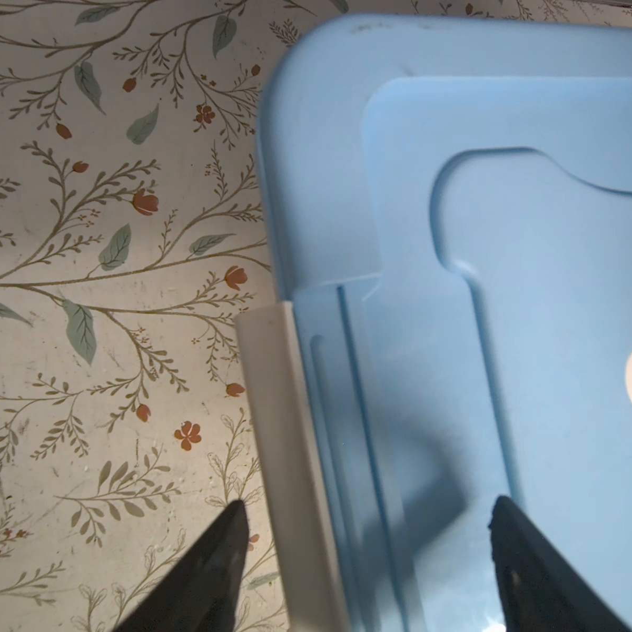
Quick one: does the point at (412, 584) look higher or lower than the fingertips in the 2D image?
Lower

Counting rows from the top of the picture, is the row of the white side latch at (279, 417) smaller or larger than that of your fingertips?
Smaller

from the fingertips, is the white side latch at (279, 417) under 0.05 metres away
Yes

